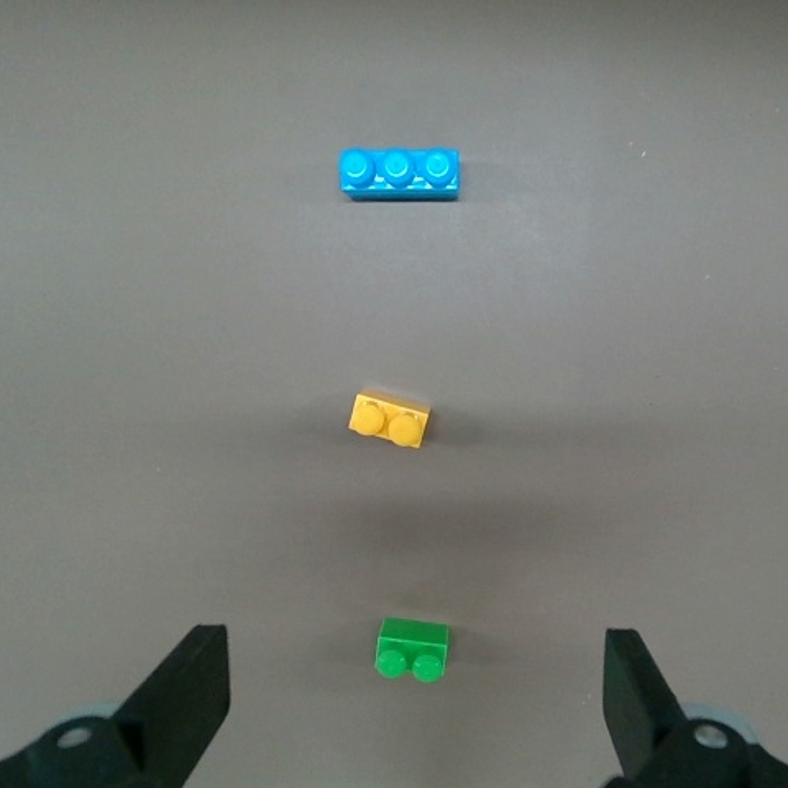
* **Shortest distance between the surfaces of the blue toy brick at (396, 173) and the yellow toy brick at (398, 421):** 0.159 m
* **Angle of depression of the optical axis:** 80°
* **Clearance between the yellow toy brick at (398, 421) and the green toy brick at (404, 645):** 0.176 m
